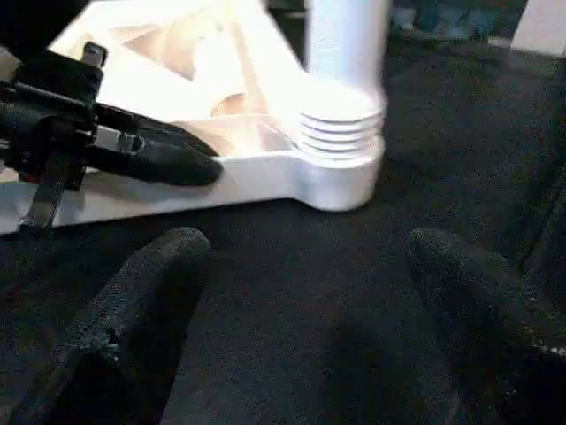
depth at the surface at (115, 403):
6.6 centimeters
true distance the surface at (98, 405) to the surface at (233, 206):
19.3 centimeters
camera proximity the surface at (233, 206) vs the surface at (100, 376):
The surface at (100, 376)
